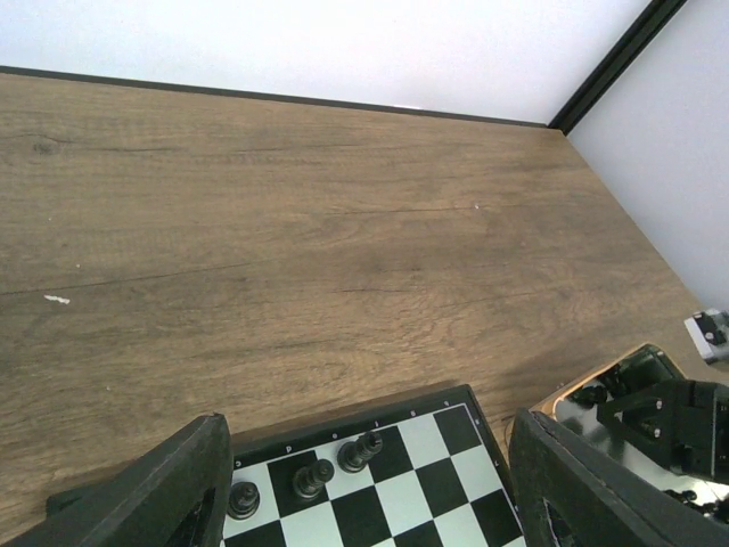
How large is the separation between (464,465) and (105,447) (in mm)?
232

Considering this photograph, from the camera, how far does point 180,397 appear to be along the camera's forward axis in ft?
0.942

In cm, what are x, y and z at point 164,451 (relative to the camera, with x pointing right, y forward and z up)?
(-3.4, 7.3, -2.9)

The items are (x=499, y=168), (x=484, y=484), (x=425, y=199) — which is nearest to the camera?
(x=484, y=484)

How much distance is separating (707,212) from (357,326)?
0.581 metres

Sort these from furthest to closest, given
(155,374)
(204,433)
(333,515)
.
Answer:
(155,374), (333,515), (204,433)

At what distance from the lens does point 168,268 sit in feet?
1.104

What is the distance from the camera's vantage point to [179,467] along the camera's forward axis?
7.0 cm

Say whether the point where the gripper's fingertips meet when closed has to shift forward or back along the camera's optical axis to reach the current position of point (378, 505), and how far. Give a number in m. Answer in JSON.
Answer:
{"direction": "forward", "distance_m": 0.184}

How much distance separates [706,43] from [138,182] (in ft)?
2.489

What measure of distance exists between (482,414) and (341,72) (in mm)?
439

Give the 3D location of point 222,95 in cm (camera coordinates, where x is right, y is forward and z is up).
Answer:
(-16.6, 50.2, 20.6)

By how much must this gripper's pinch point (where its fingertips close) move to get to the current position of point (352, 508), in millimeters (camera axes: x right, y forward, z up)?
(-11, 177, -107)

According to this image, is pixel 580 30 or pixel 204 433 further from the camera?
pixel 580 30

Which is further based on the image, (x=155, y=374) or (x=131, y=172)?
(x=131, y=172)

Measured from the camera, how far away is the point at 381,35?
1.759 feet

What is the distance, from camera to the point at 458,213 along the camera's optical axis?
0.515 m

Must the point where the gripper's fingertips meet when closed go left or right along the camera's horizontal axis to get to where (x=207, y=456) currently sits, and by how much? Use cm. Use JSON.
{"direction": "left", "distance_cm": 3.0}

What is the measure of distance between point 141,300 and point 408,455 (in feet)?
0.709

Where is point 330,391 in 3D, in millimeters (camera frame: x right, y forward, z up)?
(-28, 330, -84)

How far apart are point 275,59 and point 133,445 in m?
0.429

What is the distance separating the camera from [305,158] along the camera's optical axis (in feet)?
1.542

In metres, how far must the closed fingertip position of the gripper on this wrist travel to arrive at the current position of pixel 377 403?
0.251

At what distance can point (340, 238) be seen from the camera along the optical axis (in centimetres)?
42.2

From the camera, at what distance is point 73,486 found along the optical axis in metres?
0.240

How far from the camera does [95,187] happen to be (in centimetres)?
35.4

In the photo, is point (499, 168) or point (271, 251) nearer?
point (271, 251)
